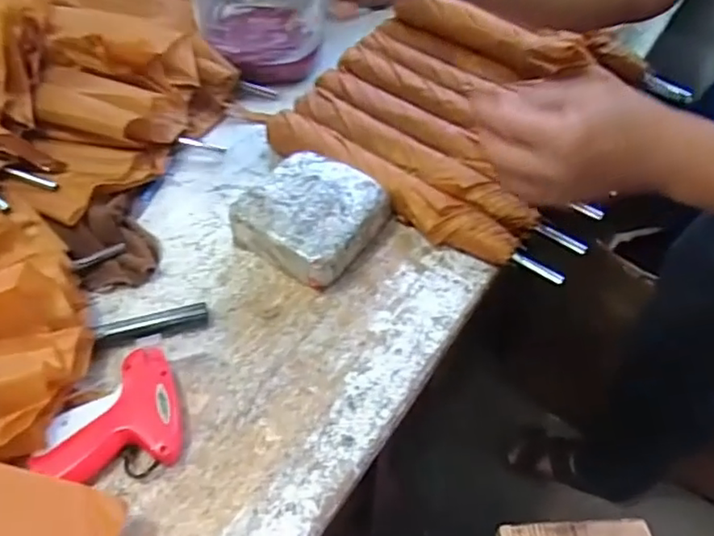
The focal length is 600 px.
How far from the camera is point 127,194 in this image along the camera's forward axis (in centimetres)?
63.2

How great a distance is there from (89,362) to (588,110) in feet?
1.421

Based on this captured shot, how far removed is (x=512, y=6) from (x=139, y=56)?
407mm

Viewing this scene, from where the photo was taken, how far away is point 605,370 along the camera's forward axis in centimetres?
115.4

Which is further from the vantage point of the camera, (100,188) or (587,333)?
(587,333)

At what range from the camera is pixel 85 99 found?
1.993 feet

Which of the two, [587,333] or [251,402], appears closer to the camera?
[251,402]

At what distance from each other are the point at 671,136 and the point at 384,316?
0.275 meters

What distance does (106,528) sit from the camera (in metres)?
0.395

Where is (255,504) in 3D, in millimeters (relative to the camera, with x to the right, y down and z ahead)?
(-79, 182, 460)

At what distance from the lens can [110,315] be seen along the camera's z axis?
22.00 inches

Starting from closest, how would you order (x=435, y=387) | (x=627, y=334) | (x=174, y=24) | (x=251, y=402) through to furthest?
(x=251, y=402) → (x=174, y=24) → (x=627, y=334) → (x=435, y=387)

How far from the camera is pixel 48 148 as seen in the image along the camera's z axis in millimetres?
626

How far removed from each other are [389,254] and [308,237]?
0.311ft

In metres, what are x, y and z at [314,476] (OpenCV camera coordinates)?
(-0.034, 0.164, 0.473)

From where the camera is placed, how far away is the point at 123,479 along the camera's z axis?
0.463 meters

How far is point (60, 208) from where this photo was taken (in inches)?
22.79

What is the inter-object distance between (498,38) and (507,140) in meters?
0.346

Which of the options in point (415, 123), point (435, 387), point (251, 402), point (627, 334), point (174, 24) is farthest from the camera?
point (435, 387)

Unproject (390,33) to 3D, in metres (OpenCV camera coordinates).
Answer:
(0.041, -0.295, 0.758)

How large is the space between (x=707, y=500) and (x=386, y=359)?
2.978 feet

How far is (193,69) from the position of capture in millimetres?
701

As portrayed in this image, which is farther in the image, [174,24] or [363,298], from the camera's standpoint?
[174,24]
